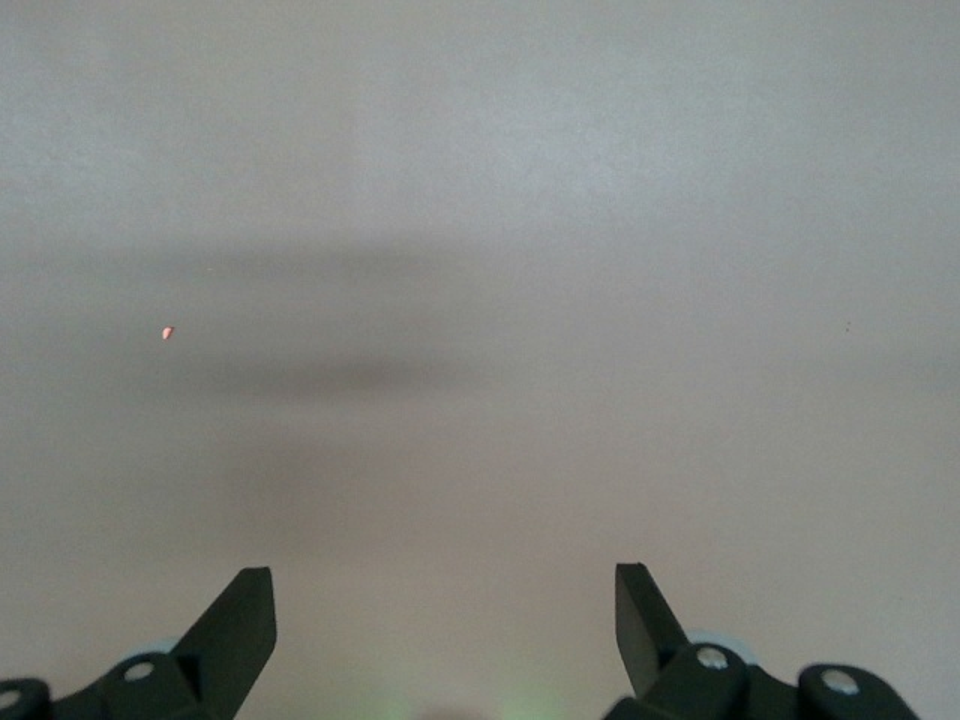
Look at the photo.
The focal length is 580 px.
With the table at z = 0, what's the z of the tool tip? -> Roughly 0.401 m
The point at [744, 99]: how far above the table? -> Roughly 0.000 m
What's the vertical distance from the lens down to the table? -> Roughly 0.542 m
